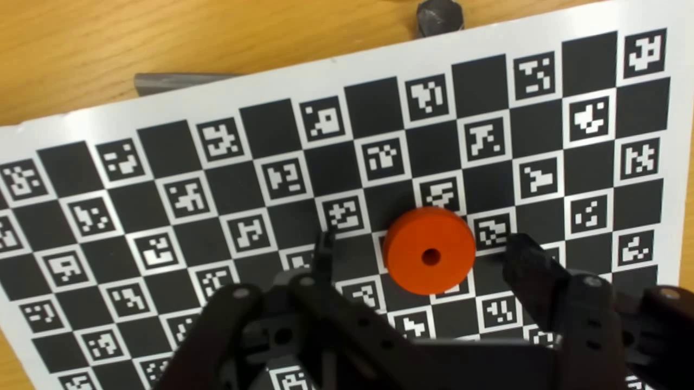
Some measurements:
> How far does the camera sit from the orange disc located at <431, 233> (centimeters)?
15.6 centimetres
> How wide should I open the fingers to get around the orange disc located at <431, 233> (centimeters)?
3.6 centimetres
